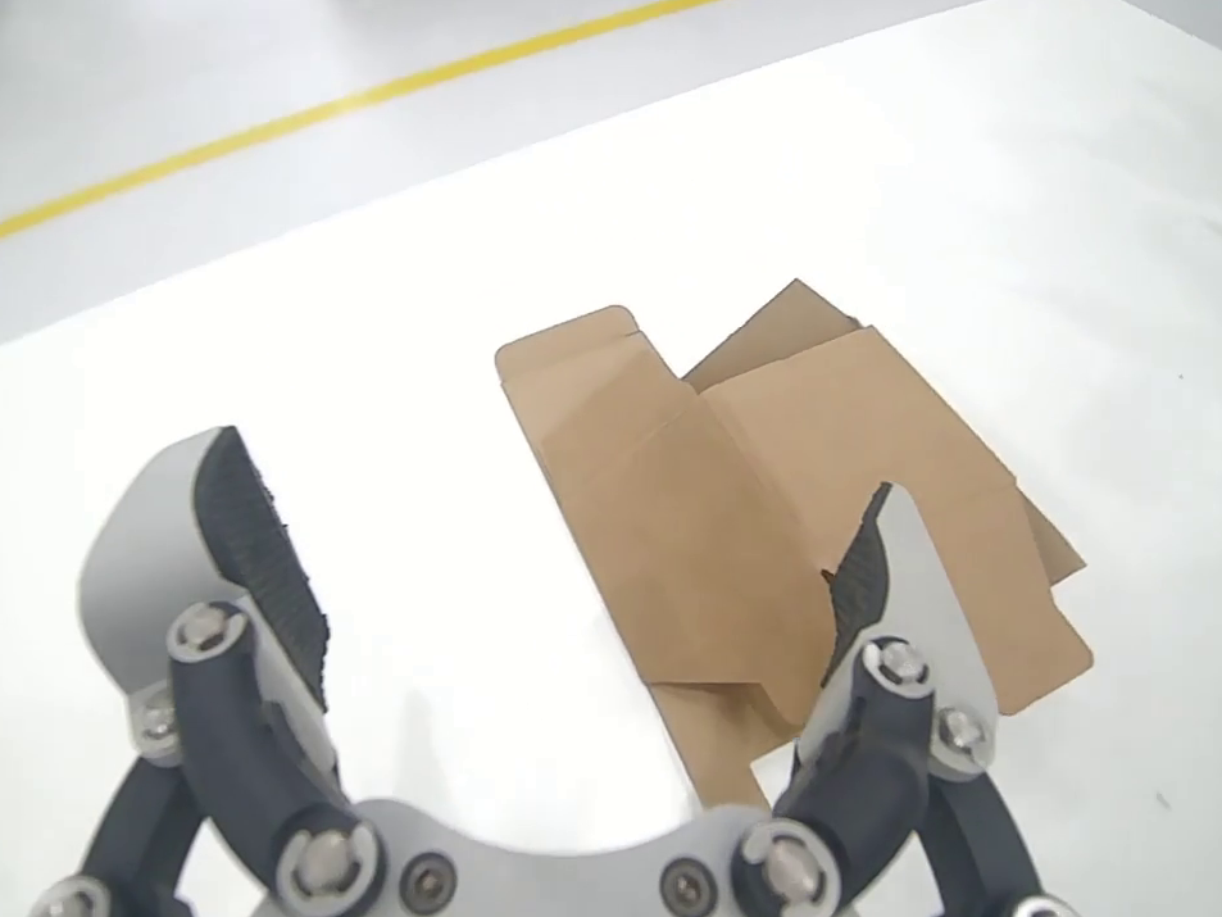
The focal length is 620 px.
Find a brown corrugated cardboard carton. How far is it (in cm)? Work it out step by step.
Pixel: (711, 494)
Edges: (605, 601), (969, 430)
Apparent size = √((969 - 605)² + (601 - 430)²) = 402 px
Actual size ≈ 14.6 cm
Distance = focal length · actual size / apparent size = 620 · 14.6 / 402 = 22.5 cm
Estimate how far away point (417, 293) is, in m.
0.355
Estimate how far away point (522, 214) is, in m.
0.384
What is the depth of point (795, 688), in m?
0.195
